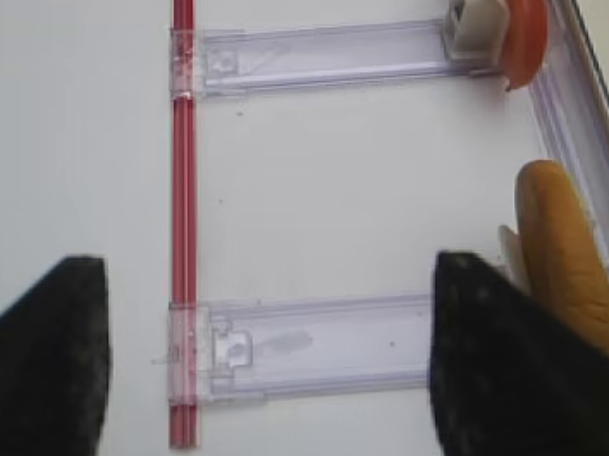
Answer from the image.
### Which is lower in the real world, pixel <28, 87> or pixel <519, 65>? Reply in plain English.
It's pixel <28, 87>.

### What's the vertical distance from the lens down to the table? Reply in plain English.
It's 32.7 cm up.

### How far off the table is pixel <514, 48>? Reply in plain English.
It's 3.9 cm up.

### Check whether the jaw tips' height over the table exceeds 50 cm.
No.

